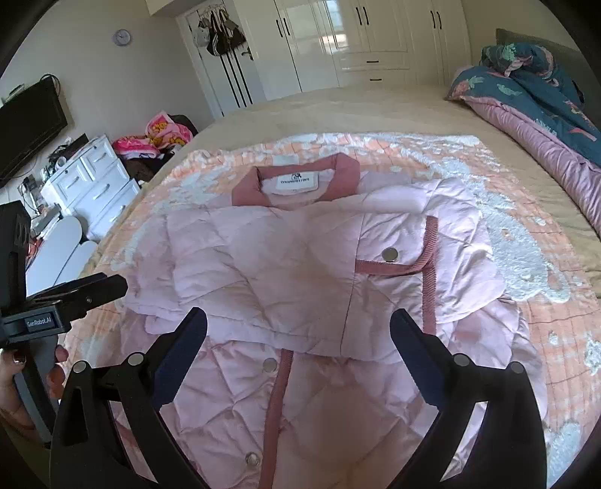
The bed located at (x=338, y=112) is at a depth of 77.1 centimeters.
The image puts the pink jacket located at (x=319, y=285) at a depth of 20.4 centimeters.
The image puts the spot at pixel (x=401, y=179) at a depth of 34.0 centimeters.
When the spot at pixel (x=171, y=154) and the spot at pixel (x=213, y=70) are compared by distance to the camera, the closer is the spot at pixel (x=171, y=154).
